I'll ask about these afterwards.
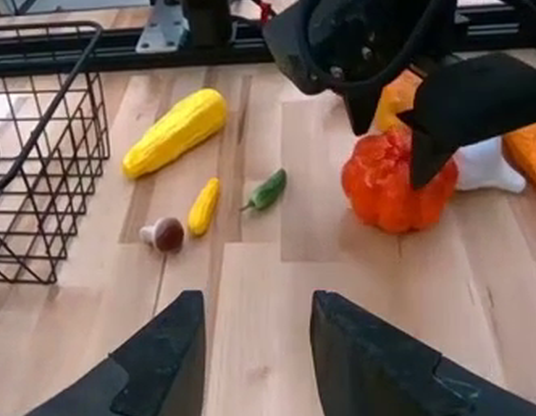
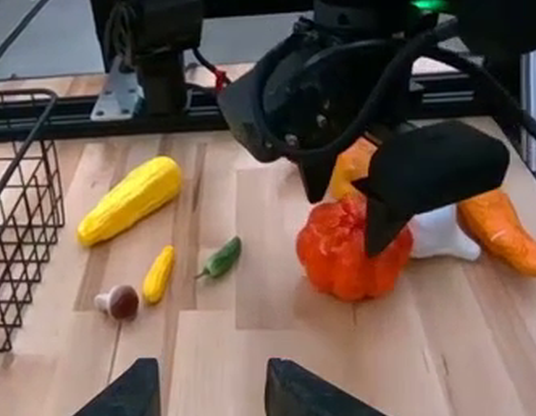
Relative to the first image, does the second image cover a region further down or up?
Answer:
Up
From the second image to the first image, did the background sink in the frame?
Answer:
No
